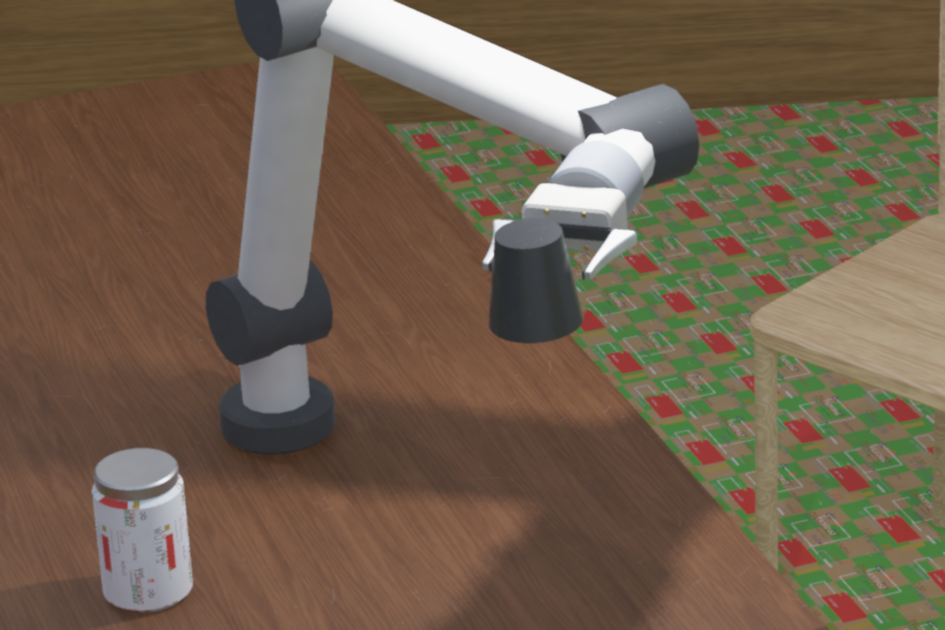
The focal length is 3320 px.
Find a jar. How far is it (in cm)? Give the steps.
Pixel: (142, 530)
Edges: (133, 448), (151, 611)
Size in pixels = √((151 − 133)² + (611 − 448)²) = 164 px
Physical size ≈ 14.7 cm
Distance from the camera = focal length × physical size / size in pixels = 3320 × 14.7 / 164 = 297.6 cm
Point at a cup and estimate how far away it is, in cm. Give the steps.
Pixel: (533, 283)
Edges: (535, 219), (535, 343)
Size in pixels = 343 − 219 = 124 px
Physical size ≈ 10.4 cm
Distance from the camera = focal length × physical size / size in pixels = 3320 × 10.4 / 124 = 278.5 cm
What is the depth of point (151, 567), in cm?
296.9
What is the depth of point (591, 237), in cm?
283.5
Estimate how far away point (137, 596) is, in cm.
298.1
